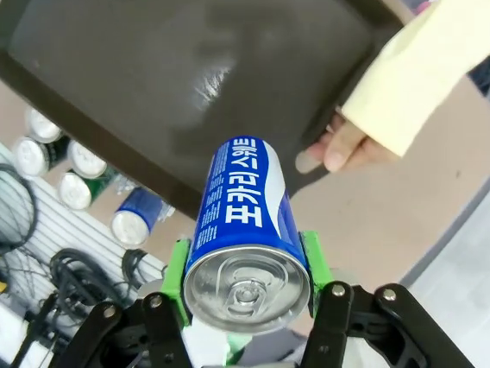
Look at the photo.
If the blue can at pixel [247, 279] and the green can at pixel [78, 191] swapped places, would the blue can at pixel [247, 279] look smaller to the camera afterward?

Yes.

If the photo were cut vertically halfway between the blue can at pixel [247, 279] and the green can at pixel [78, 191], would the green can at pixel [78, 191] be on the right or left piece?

Left.

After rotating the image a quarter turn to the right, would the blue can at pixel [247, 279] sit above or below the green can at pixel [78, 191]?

Below.

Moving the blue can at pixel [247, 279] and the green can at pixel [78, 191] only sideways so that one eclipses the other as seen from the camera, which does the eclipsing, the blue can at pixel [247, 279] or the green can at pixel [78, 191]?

The blue can.

